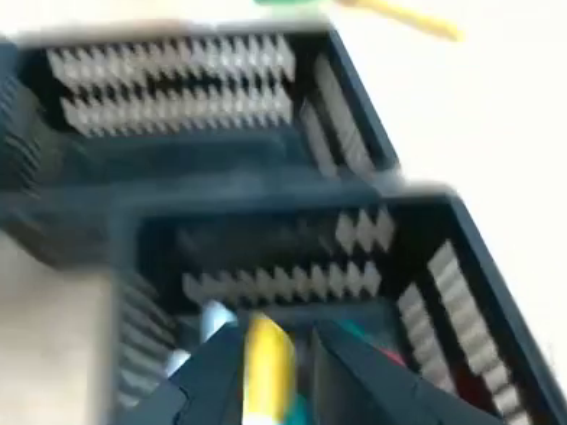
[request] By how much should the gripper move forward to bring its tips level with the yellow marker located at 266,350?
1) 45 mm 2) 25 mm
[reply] 1)
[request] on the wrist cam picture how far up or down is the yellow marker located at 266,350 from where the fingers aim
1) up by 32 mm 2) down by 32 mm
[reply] 2)
